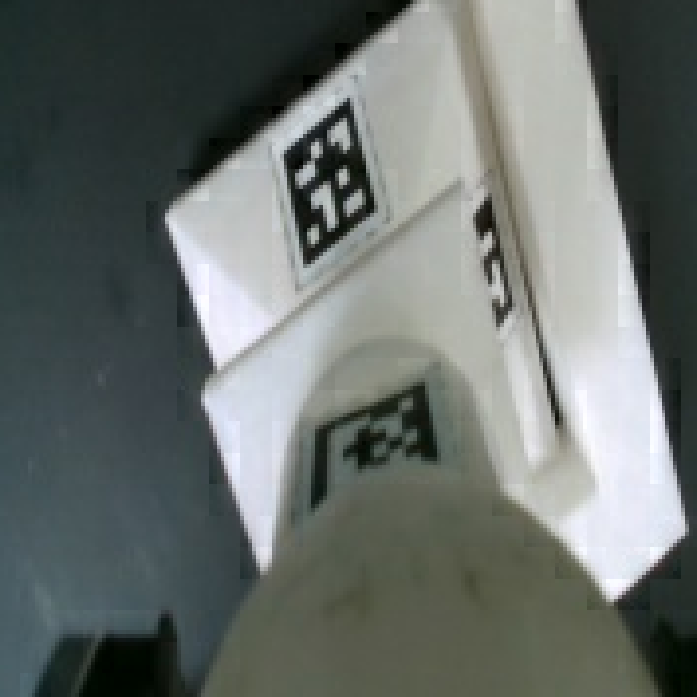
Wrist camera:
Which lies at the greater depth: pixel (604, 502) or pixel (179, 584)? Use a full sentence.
Of the pair pixel (604, 502) and pixel (179, 584), the one farther out is pixel (179, 584).
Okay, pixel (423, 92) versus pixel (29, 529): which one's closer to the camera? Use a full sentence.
Of pixel (423, 92) and pixel (29, 529), the camera is closer to pixel (423, 92).
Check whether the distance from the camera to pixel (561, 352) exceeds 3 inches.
yes
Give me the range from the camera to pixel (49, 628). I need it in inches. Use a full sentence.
The depth of pixel (49, 628) is 8.0 inches.
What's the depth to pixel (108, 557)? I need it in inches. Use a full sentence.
The distance from the camera to pixel (108, 557) is 7.8 inches.
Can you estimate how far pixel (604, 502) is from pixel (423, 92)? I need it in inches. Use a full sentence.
Going straight from pixel (423, 92) to pixel (604, 502) covers 3.1 inches.
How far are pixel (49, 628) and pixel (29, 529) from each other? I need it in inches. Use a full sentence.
The Euclidean distance from pixel (49, 628) to pixel (29, 529) measures 0.8 inches.
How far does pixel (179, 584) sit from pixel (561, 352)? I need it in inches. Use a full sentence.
The straight-line distance between pixel (561, 352) and pixel (179, 584) is 4.9 inches.
